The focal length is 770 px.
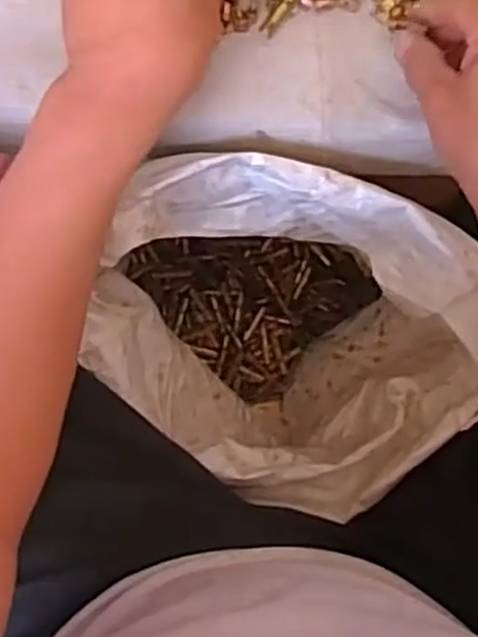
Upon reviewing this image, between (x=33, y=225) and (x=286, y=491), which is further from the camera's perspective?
(x=286, y=491)

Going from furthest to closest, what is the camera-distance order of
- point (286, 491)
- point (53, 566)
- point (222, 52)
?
point (286, 491) → point (222, 52) → point (53, 566)

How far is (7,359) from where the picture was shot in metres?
0.366

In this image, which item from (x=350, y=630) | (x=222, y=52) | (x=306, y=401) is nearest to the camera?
(x=350, y=630)

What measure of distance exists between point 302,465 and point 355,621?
8.02 inches

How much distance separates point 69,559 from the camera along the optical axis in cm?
44.1

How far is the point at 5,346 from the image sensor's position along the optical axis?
365 millimetres

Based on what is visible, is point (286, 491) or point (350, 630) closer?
point (350, 630)

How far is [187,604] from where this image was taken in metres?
0.393

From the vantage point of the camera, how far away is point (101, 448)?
46.0 cm

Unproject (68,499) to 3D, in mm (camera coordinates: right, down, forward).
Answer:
(-97, 103, 445)

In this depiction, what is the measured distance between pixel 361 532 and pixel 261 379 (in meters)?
0.317

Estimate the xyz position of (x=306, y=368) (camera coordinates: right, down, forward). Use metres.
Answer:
(0.072, 0.054, 0.815)

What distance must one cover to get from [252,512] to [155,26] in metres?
0.293

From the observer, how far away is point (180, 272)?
79.7 cm

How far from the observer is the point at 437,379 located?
23.18 inches

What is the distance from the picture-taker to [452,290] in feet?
1.654

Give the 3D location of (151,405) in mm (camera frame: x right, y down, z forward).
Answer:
(-62, 62, 553)

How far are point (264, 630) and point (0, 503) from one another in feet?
0.455

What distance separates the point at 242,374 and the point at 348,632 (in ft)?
1.483

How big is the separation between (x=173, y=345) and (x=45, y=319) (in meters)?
0.224

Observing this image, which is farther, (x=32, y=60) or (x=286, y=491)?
(x=286, y=491)

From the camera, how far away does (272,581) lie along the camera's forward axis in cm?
41.3
